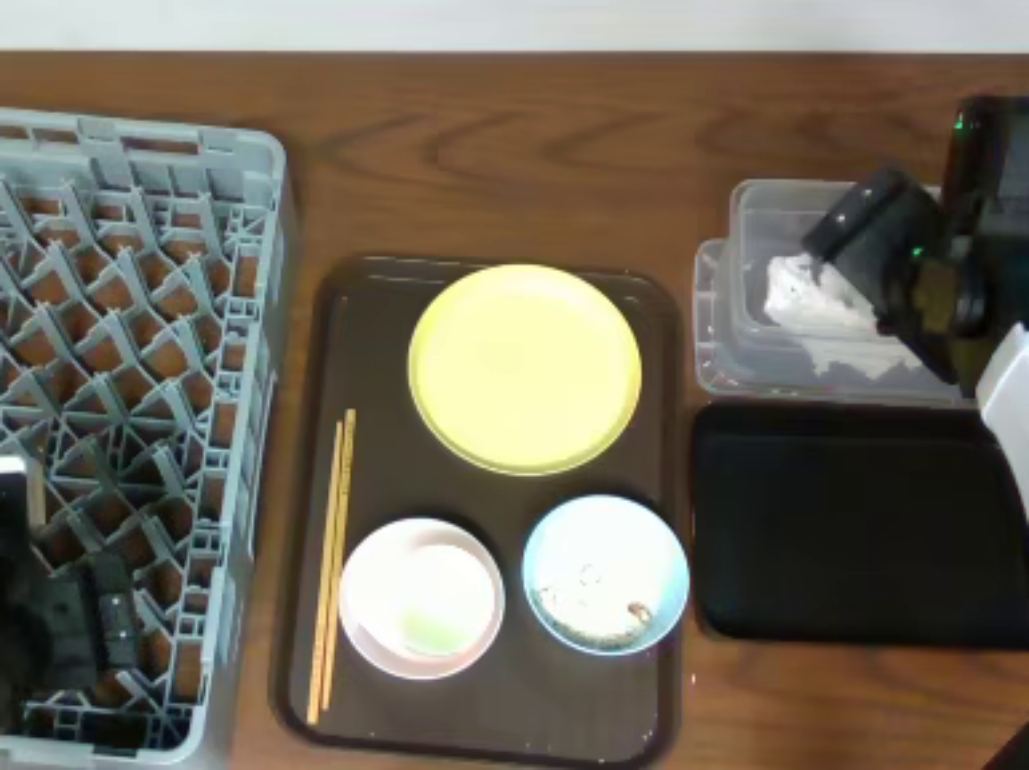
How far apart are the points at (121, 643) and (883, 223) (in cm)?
50.7
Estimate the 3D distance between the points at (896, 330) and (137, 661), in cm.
49.5
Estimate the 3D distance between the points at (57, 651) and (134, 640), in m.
0.042
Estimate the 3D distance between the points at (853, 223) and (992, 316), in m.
0.205
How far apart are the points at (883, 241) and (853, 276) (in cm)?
2.5
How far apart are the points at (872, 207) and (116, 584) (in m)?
0.504
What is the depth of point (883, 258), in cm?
73.0
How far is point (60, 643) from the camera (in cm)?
65.0
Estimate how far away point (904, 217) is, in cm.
72.3
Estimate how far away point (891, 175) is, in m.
0.737
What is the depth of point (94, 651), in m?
0.649
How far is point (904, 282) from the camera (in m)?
0.688
